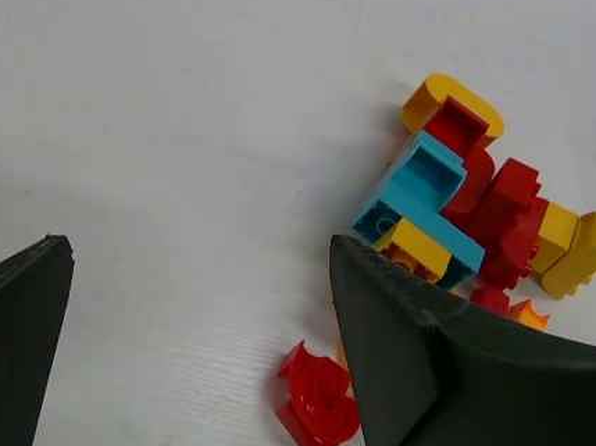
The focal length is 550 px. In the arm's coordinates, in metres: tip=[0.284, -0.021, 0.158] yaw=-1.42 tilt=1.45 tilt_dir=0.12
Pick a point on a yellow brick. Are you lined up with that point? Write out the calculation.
Yellow brick: pixel (557, 227)
Where the gripper would land if lowered straight down: (136, 374)
Gap right in the image ≈ 0.249 m
Gap up in the image ≈ 0.091 m
Image right, in the arm's axes = (cos(yaw), sin(yaw)) = (cos(-1.42), sin(-1.42)) = (0.150, -0.989)
Image up, in the arm's axes = (-sin(yaw), cos(yaw)) = (0.989, 0.150)
Move = gap right · image right + gap up · image up = 0.249 · (0.150, -0.989) + 0.091 · (0.989, 0.150) = (0.127, -0.233) m
Target = tip + move = (0.284, -0.021) + (0.127, -0.233) = (0.411, -0.254) m
Length of the move = √(0.127² + (-0.233)²) = 0.265 m
Lined up (within 0.02 m)? 0.265 ≥ 0.02, so no
